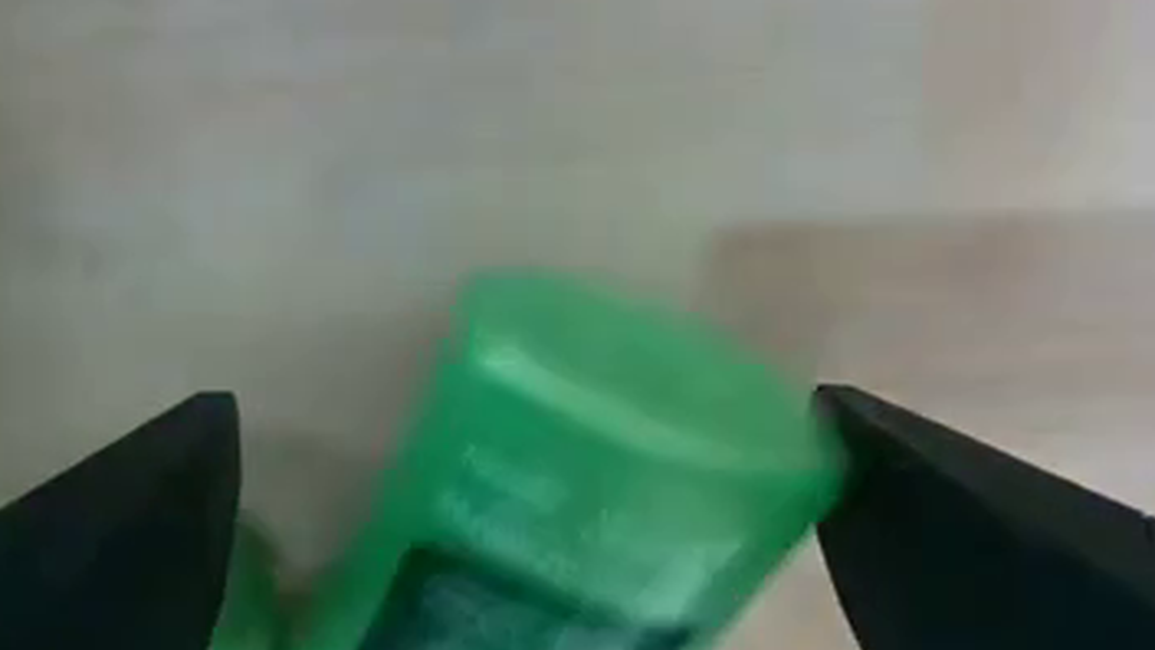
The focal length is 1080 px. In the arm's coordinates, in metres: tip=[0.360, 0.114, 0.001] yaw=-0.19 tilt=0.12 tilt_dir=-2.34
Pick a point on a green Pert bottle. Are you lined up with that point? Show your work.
Green Pert bottle: at (615, 480)
Going straight down, the gripper lands at: (549, 452)
Error right in the image ≈ 0.004 m
Error up in the image ≈ 0.009 m, after correcting for the viewing angle (in raw pixels, the point is below the landing spot)
Image right, in the arm's axes = (cos(yaw), sin(yaw)) = (cos(-0.19), sin(-0.19)) = (0.982, -0.189)
Image up, in the arm's axes = (-sin(yaw), cos(yaw)) = (0.189, 0.982)
Move = error right × image right + error up × image up = 0.004 × (0.982, -0.189) + 0.009 × (0.189, 0.982) = (0.006, 0.008) m
Target = tip + move = (0.360, 0.114) + (0.006, 0.008) = (0.366, 0.122) m
Length of the move = √(0.006² + 0.008²) = 0.010 m
Lined up (within 0.02 m)? 0.010 < 0.02, so yes
